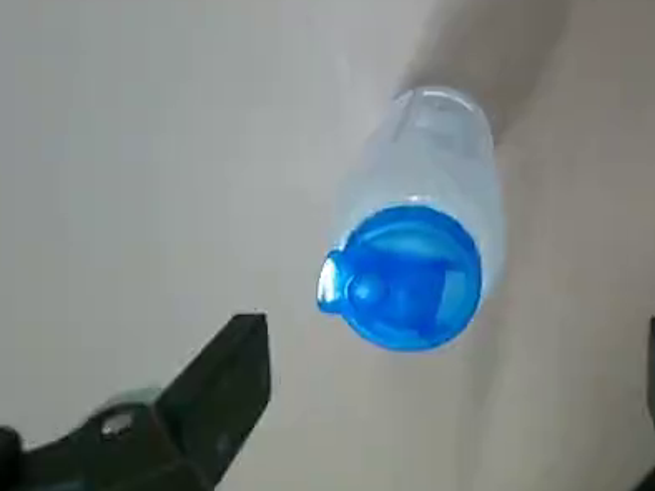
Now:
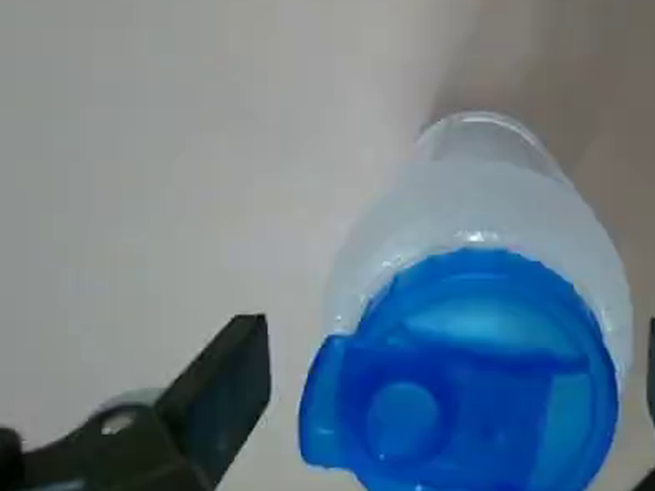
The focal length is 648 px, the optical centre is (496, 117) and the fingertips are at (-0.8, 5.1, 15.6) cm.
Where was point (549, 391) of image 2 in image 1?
[444, 278]
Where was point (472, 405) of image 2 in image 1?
[406, 283]
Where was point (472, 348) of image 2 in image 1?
[406, 256]
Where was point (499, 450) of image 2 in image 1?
[418, 303]
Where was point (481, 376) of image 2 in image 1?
[410, 270]
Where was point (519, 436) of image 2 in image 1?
[428, 297]
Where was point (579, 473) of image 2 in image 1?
[460, 317]
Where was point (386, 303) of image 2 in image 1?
[361, 233]
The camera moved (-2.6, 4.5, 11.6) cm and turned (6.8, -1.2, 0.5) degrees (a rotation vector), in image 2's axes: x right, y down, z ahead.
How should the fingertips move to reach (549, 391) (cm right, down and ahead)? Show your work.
In image 1: (444, 278)
Lens distortion: small
Without the rotation = (444, 278) rotated by (-6.8, 1.2, -0.5) degrees = (458, 363)
Shift in x = 458 - 549 = -91 px
Pixels from centre = 458 - 496 = -38 px
Depth = (focal length * move right - pixels from centre * move ahead) / shift = (648 * (-2.6) - (-38) * 11.6) / (-91) = (-1684.8 - (-440.8)) / (-91) = -1244 / (-91) = 13.7 cm
Right of the camera = (x - centre x) * depth / focal length = (549 - 496) * 13.7 / 648 = 1.1 cm
Down from the camera = (y - centre y) * depth / focal length = (391 - 117) * 13.7 / 648 = 5.8 cm
From the fingertips = (right, down, depth) - fingertips = (1.1, 5.8, 13.7) - (-0.8, 5.1, 15.6) = (1.9, 0.7, -1.9) cm
Between the fingers? yes
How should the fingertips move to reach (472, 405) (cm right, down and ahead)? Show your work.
In image 1: (406, 283)
Lens distortion: small
Without the rotation = (406, 283) rotated by (-6.8, 1.2, -0.5) degrees = (418, 368)
Shift in x = 418 - 472 = -54 px
Pixels from centre = 418 - 496 = -78 px
Depth = (focal length * move right - pixels from centre * move ahead) / shift = (648 * (-2.6) - (-78) * 11.6) / (-54) = (-1684.8 - (-904.8)) / (-54) = -780 / (-54) = 14.4 cm
Right of the camera = (x - centre x) * depth / focal length = (472 - 496) * 14.4 / 648 = -0.5 cm
Down from the camera = (y - centre y) * depth / focal length = (405 - 117) * 14.4 / 648 = 6.4 cm
From the fingertips = (right, down, depth) - fingertips = (-0.5, 6.4, 14.4) - (-0.8, 5.1, 15.6) = (0.3, 1.3, -1.2) cm
Between the fingers? maybe
